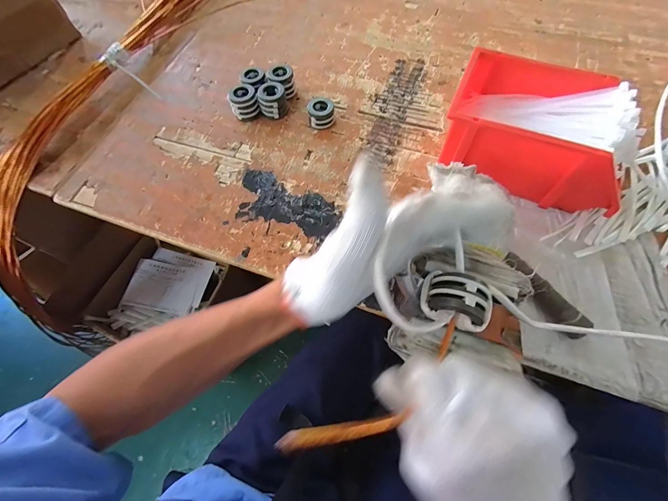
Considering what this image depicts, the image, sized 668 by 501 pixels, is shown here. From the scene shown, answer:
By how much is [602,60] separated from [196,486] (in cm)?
102.9

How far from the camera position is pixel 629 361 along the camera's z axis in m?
0.366

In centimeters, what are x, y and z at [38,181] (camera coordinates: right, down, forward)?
(-50.7, -11.7, 52.8)

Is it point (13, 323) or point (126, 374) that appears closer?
point (126, 374)

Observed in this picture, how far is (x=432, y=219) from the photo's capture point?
0.223 meters

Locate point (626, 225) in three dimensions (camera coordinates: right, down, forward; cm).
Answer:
(41.3, -3.5, 43.3)

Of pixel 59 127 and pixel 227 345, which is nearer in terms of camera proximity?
pixel 227 345

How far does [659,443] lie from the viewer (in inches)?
24.06

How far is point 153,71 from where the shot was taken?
0.652 meters

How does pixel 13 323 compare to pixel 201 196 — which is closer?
pixel 201 196

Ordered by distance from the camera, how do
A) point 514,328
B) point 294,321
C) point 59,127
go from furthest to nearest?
1. point 59,127
2. point 514,328
3. point 294,321

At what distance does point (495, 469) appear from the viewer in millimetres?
170

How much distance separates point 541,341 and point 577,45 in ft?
2.117

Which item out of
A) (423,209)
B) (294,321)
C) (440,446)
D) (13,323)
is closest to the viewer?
(440,446)

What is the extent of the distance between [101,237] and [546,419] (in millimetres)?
997

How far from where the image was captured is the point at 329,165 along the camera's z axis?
511 millimetres

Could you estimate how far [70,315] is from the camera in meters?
0.848

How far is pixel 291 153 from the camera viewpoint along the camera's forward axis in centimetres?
52.5

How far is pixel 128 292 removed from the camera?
933 mm

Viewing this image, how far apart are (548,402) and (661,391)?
10.91 inches

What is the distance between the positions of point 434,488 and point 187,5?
1.000 metres

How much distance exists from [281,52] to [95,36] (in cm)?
45.8

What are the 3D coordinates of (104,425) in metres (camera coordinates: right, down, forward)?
(-0.196, 0.150, 0.263)
